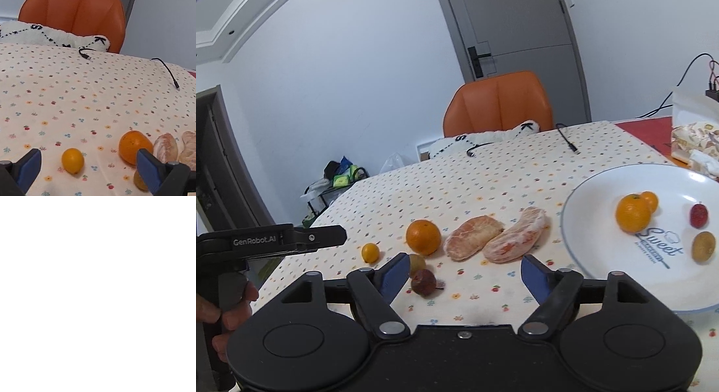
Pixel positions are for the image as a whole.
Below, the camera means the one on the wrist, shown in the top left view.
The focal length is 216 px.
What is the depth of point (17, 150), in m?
0.226
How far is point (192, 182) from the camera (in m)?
0.090
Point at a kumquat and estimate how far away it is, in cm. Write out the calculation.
Pixel: (72, 160)
Opposite edges: (69, 148), (76, 174)
Span in the image = √((76 - 69)² + (174 - 148)²) = 27 px
Physical span ≈ 2.8 cm
Depth = focal length × physical span / span in the image = 216 × 2.8 / 27 = 22.4 cm
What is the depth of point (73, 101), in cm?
33.7
